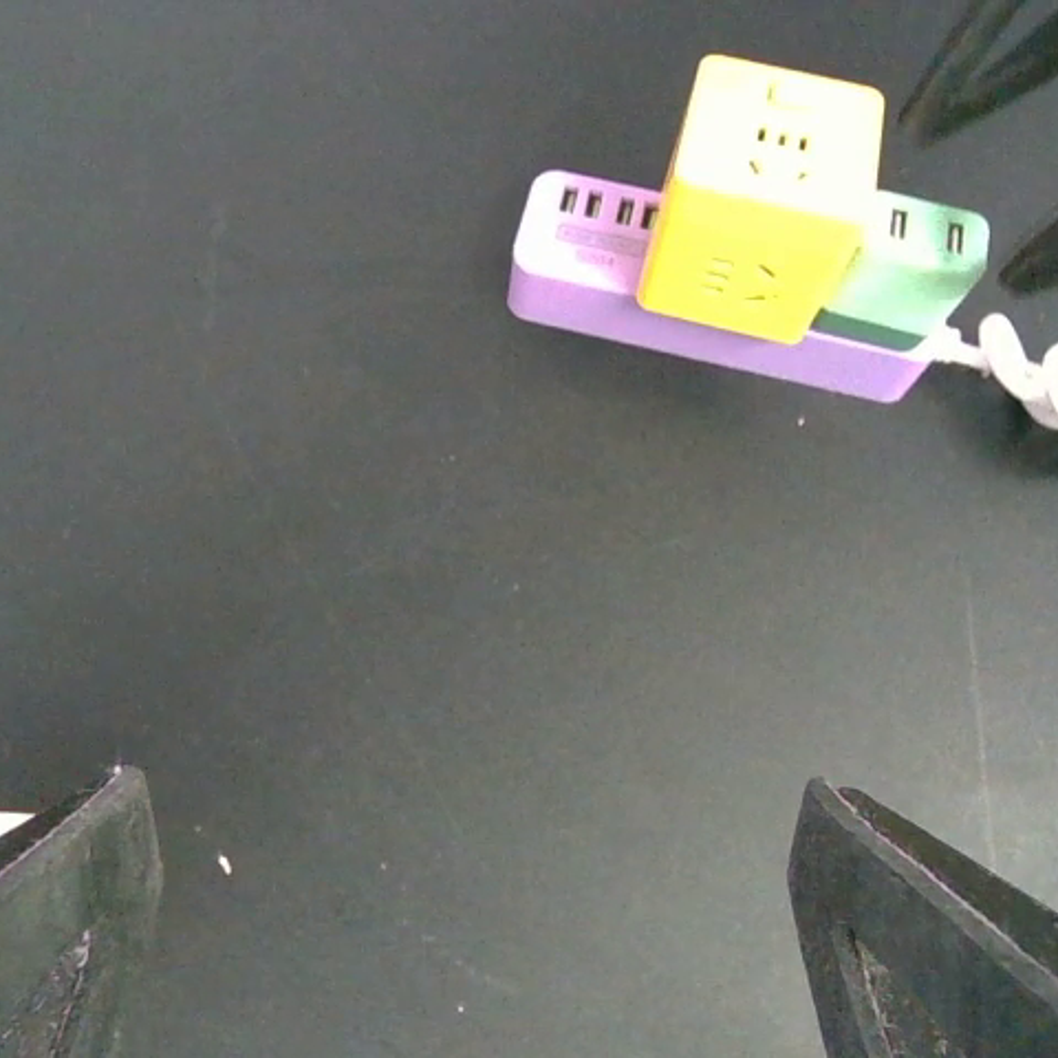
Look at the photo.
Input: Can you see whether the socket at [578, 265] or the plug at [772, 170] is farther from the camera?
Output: The farther one is the socket.
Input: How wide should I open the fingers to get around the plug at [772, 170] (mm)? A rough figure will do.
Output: Maybe 58mm.
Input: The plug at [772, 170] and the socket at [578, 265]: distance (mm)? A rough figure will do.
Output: I'd say 77mm.
